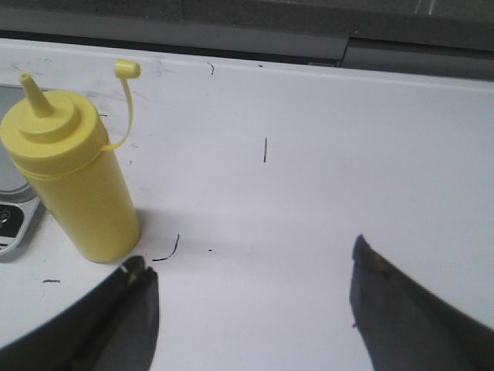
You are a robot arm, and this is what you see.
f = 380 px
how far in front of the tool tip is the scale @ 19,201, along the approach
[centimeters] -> 23.8 centimeters
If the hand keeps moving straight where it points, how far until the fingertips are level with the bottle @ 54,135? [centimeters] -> 12.8 centimeters
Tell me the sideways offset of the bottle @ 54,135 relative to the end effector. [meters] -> 0.117 meters to the left
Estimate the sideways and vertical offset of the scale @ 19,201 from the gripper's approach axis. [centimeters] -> 21.8 centimeters to the left, 7.9 centimeters down
